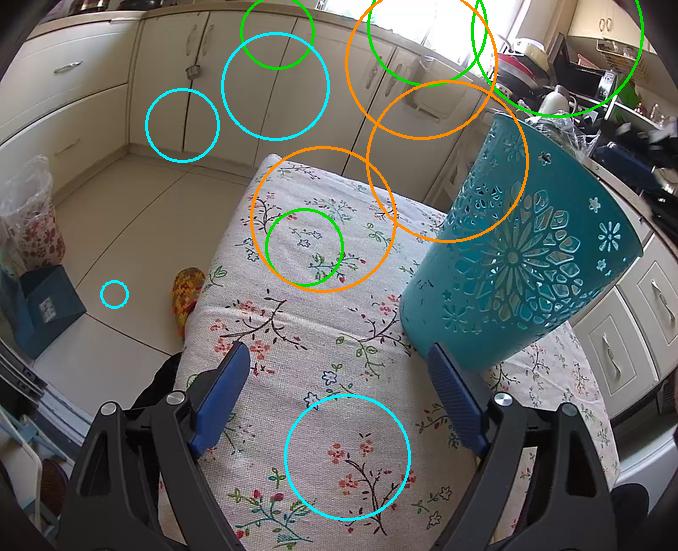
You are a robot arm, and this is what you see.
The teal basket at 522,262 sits 10.4 cm from the camera.
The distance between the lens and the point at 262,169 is 27.5 cm.
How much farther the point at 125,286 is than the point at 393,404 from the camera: 39.2 cm.
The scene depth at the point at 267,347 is 13.7 cm.
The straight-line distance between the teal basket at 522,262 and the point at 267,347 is 14.1 cm.
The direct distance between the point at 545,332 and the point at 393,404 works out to 10.3 cm.
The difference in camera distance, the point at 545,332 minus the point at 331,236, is -11.4 cm.
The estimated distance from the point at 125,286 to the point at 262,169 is 56.9 cm.
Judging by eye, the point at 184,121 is 82.8 cm from the camera.
